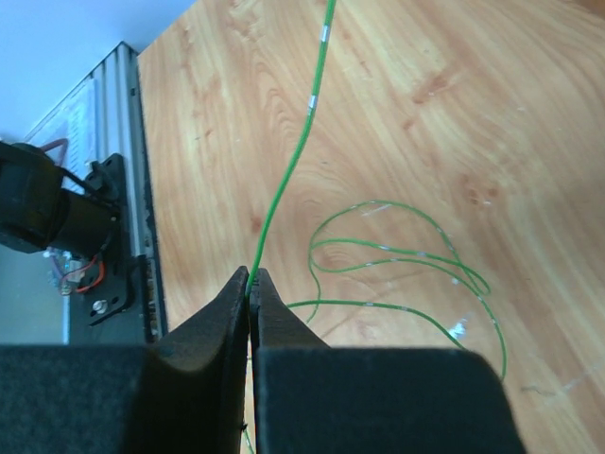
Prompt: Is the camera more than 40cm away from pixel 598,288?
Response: No.

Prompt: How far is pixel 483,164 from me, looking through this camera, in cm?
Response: 26.3cm.

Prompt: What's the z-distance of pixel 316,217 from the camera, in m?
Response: 0.315m.

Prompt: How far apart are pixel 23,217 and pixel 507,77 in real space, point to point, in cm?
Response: 38.5cm.

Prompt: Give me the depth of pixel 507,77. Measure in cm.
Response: 27.2cm.

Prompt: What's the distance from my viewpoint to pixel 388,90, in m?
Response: 0.315m.

